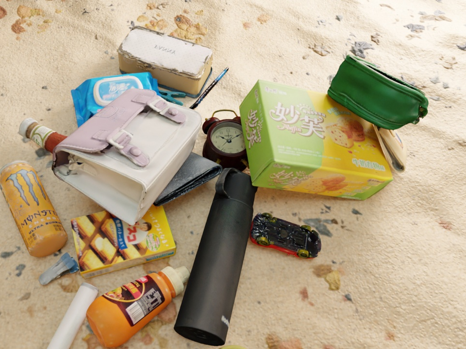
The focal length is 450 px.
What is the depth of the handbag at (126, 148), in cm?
64.2
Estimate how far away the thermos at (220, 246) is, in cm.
61.8
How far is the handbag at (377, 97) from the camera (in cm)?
68.7
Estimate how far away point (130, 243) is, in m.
0.637
